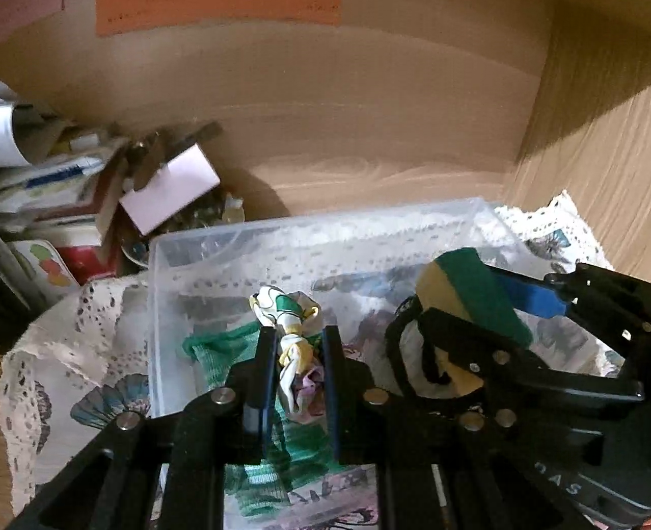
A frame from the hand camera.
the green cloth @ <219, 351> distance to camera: 6.6 inches.
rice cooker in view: 0.
